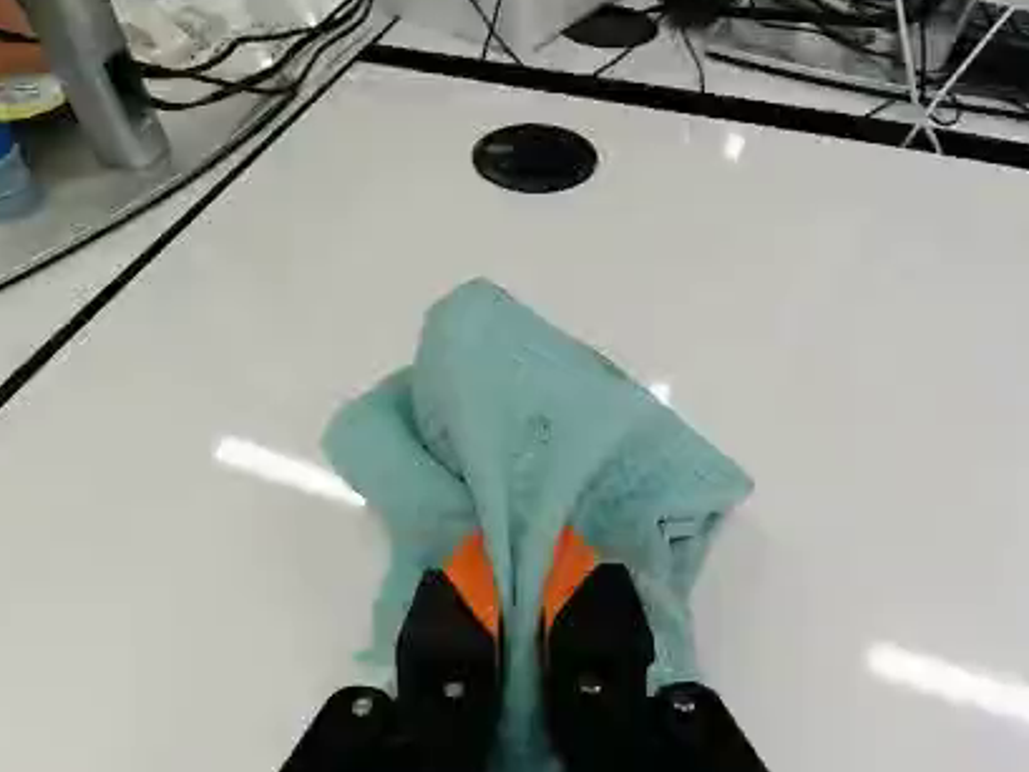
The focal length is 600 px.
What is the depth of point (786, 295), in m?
0.324
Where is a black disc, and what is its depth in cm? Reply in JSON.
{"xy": [534, 159], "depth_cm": 39.6}
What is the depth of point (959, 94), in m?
0.433
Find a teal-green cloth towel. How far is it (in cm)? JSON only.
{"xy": [511, 436], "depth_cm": 18.5}
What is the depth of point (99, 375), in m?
0.278
